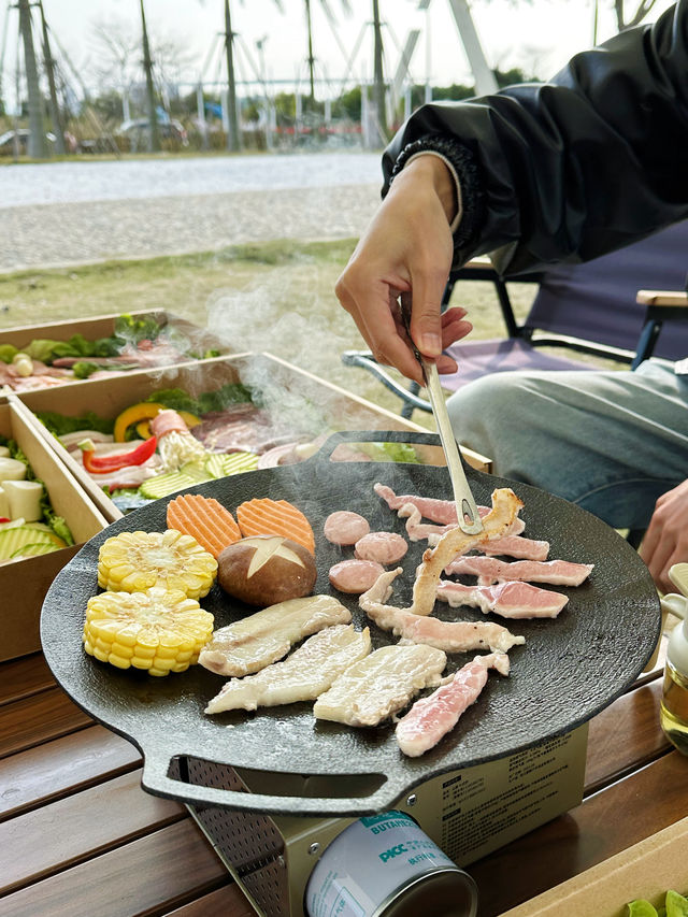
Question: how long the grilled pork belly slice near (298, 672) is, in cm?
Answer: Maybe 9.2cm.

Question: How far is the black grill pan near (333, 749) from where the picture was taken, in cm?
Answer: It's about 53.0cm away.

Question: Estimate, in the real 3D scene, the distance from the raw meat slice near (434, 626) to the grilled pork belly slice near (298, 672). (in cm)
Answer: About 8.0cm.

